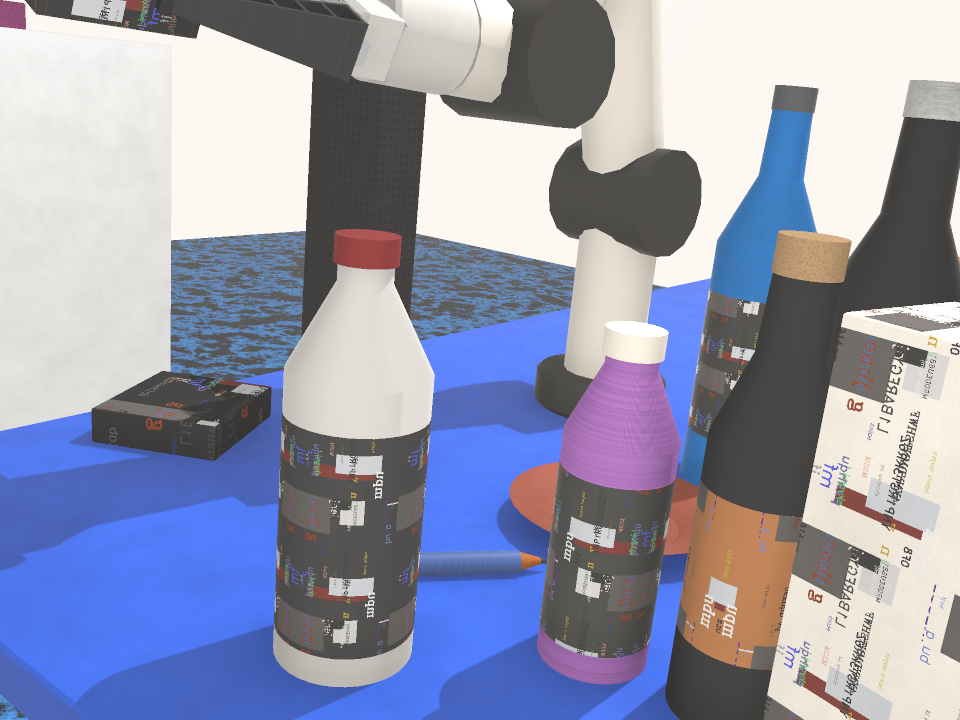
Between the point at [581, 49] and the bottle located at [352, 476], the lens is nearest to the bottle located at [352, 476].
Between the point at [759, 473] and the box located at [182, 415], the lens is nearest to the point at [759, 473].
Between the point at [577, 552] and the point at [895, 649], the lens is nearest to the point at [895, 649].
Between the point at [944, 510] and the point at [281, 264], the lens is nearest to the point at [944, 510].
